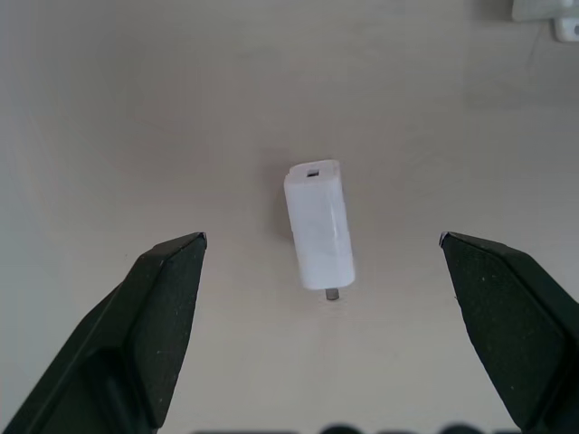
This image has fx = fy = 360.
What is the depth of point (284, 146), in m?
0.158
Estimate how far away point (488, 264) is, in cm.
7.9
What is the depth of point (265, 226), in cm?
16.7
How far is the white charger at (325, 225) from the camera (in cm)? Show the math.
Real span ≈ 2.2 cm
Opposite edges: (291, 231), (346, 222)
Span in the image = √((346 − 291)² + (231 − 222)²) = 56 px
Depth = focal length × real span ÷ span in the image = 360 × 2.2 ÷ 56 = 14.1 cm
